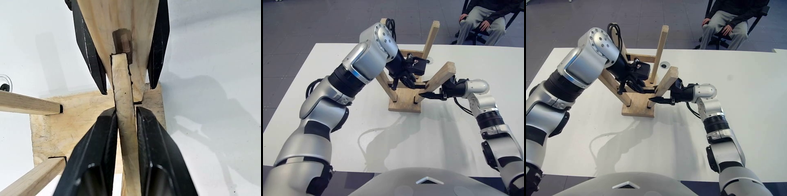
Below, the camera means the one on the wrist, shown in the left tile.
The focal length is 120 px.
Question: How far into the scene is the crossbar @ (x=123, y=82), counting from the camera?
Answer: 84 millimetres

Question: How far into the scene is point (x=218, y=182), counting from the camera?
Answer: 193 millimetres

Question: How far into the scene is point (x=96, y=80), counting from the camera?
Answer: 105 millimetres

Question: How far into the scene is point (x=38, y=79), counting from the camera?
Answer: 242 millimetres

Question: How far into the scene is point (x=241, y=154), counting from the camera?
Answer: 189 millimetres

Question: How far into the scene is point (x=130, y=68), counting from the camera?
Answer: 95 millimetres

